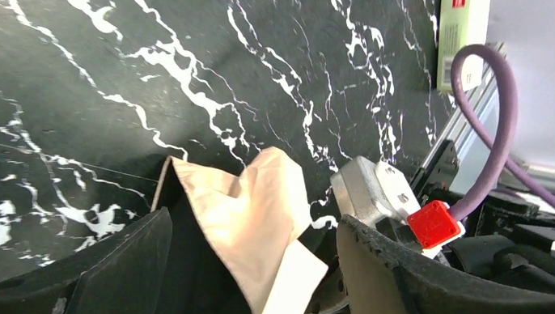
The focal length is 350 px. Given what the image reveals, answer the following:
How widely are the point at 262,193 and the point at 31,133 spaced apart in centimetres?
12.2

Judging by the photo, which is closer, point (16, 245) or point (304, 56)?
point (16, 245)

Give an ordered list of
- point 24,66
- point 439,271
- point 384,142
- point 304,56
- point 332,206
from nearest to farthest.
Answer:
point 439,271 → point 24,66 → point 304,56 → point 332,206 → point 384,142

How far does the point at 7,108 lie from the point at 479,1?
1.479 ft

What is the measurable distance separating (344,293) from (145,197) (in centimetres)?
13.8

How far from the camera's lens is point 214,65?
22.9 cm

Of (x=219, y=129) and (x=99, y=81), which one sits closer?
(x=99, y=81)

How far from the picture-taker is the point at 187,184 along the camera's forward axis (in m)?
0.202

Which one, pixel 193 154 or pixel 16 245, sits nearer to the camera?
pixel 16 245

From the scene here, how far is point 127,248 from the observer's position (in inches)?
3.60

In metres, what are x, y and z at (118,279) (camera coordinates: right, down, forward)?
(-0.040, 0.031, 0.084)

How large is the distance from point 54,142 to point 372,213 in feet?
0.550

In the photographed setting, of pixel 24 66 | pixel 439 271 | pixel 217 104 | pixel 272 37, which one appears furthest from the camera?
pixel 272 37

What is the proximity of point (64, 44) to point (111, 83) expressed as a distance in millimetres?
28

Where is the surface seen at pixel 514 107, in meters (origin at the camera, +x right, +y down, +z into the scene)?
(0.106, -0.022, 0.164)

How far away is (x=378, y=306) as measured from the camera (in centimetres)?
9.0

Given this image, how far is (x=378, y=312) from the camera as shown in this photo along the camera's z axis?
90 millimetres

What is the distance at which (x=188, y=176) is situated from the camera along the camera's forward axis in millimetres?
207

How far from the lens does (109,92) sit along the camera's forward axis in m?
0.186

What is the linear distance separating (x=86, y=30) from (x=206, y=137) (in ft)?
0.308

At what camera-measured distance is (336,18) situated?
0.300 meters

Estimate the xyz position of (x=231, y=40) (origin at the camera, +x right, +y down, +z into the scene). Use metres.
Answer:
(-0.031, -0.077, 0.234)

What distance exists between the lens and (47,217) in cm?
17.5
